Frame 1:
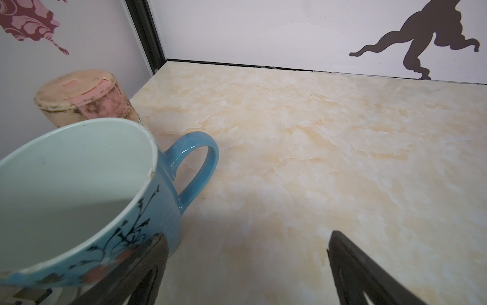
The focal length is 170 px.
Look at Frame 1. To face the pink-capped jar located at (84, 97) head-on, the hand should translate 4.1 in to the left and 2.5 in up.
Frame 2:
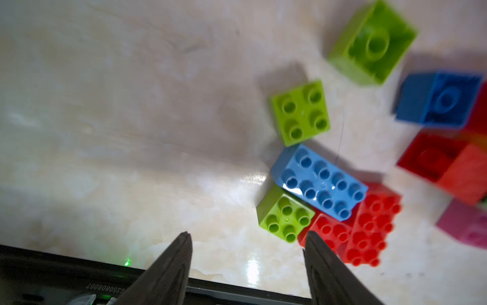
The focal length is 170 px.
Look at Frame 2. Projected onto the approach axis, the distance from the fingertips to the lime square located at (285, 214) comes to 1.1 in.
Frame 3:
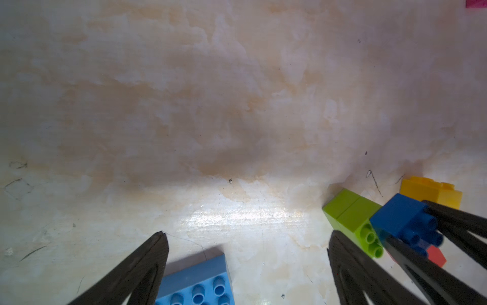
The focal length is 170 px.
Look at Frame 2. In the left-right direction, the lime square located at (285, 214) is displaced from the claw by 1.1 in to the right.
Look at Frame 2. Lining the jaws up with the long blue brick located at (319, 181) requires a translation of 2.1 in to the right and 0.5 in up.
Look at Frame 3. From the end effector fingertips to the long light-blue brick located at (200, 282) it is 2.7 in.
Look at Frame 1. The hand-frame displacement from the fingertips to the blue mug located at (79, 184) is 4.4 in to the left, 0.6 in up and 1.1 in forward.
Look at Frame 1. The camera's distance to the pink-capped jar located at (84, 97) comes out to 4.3 in.
